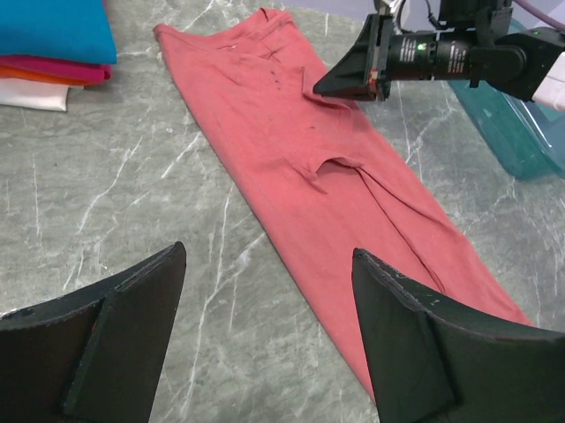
depth reading for the long salmon-pink t-shirt at pixel x=291, y=132:
19.0 in
depth excess of the translucent teal bin at pixel x=521, y=142 over the blue t-shirt at pixel x=53, y=26:
11.9 in
distance from camera to the spot at pixel x=477, y=273:
20.3 in
estimated 3D distance, the blue t-shirt at pixel x=53, y=26 to the long salmon-pink t-shirt at pixel x=291, y=132:
11.3 in
closest between the spot at pixel x=48, y=18 and the spot at pixel x=342, y=378:
The spot at pixel x=48, y=18
depth to the spot at pixel x=415, y=345:
3.1 in
deeper object, the spot at pixel x=192, y=366 vs the spot at pixel x=266, y=233:
The spot at pixel x=266, y=233
